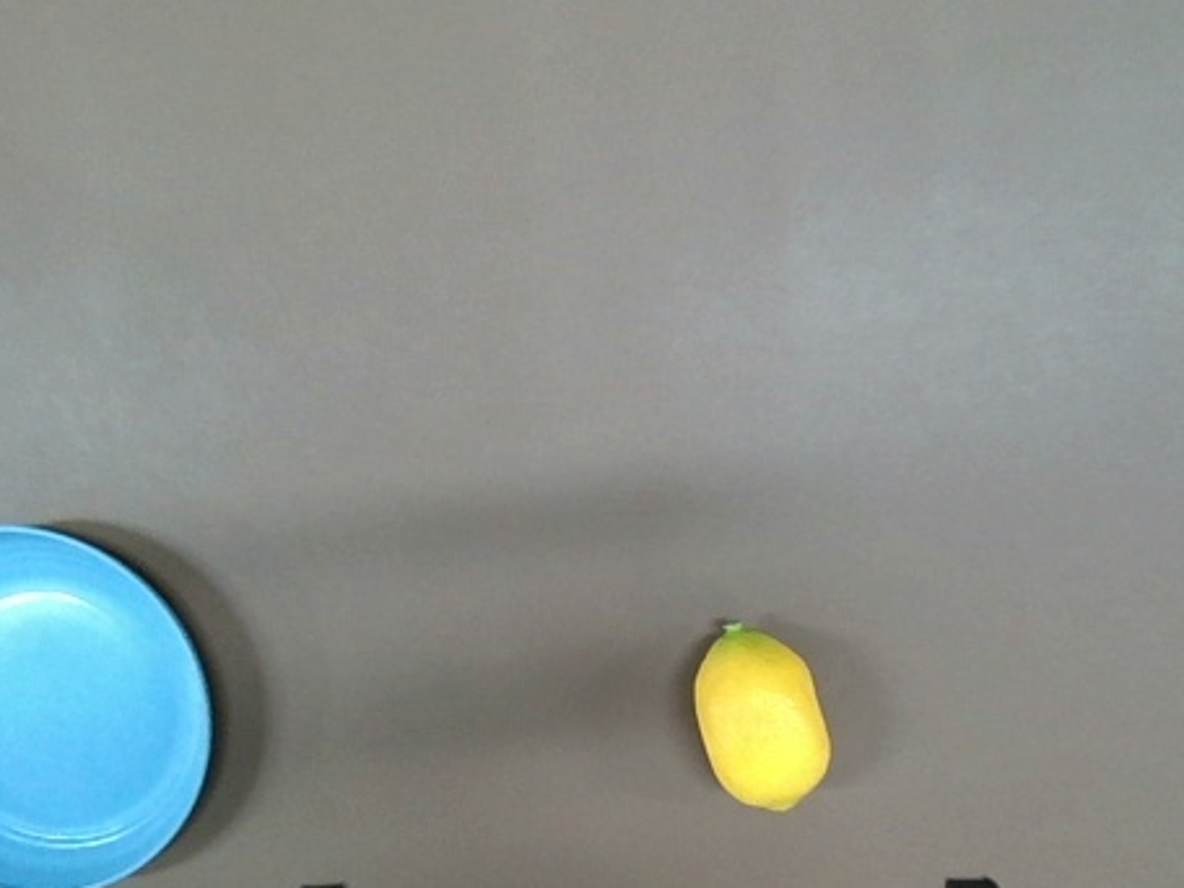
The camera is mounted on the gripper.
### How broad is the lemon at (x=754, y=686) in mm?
55 millimeters

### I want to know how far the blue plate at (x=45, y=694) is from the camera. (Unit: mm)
522 millimeters

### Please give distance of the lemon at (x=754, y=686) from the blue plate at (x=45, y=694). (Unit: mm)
375 millimeters

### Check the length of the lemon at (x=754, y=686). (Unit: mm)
88 millimeters

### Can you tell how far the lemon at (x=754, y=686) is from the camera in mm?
458 millimeters

